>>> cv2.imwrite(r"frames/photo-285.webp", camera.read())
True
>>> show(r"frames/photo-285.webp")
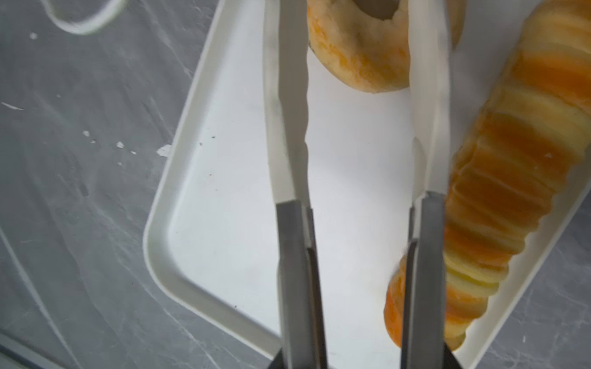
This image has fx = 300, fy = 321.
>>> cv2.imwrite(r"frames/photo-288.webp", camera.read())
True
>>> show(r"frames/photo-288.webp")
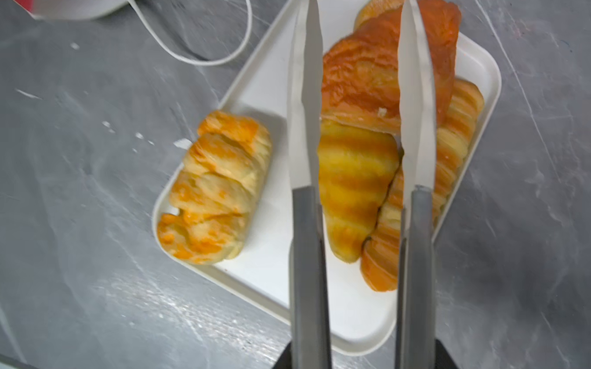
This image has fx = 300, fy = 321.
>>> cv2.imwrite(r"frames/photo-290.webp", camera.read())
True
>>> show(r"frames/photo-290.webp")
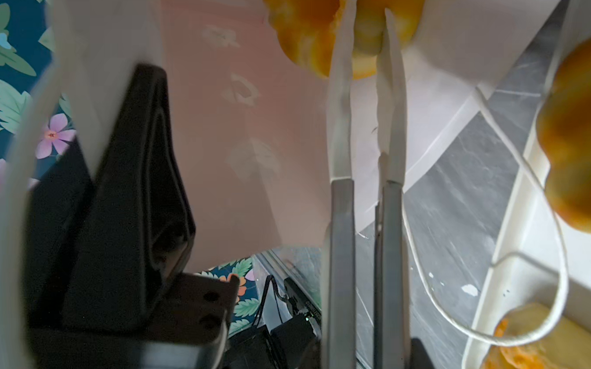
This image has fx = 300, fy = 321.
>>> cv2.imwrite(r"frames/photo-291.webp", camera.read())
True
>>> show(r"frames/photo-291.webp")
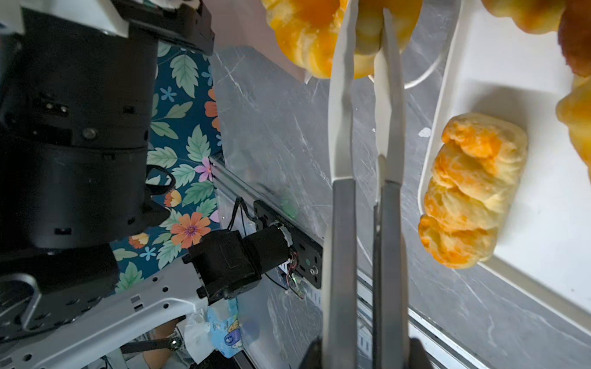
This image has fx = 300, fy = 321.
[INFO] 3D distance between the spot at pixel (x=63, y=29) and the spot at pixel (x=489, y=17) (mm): 233
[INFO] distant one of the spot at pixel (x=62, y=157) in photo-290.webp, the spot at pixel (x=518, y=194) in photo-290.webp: spot at pixel (x=518, y=194) in photo-290.webp
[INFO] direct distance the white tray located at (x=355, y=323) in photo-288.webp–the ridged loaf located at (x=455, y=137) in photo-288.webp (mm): 180
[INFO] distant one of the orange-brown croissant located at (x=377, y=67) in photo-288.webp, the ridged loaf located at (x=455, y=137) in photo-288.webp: ridged loaf
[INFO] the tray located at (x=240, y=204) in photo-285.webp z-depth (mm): 206
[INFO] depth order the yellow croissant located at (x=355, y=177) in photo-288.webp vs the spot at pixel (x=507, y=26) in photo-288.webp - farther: spot at pixel (x=507, y=26) in photo-288.webp
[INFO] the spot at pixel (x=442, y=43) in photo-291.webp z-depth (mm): 217
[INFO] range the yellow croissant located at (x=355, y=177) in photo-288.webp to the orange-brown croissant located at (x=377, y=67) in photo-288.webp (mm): 78
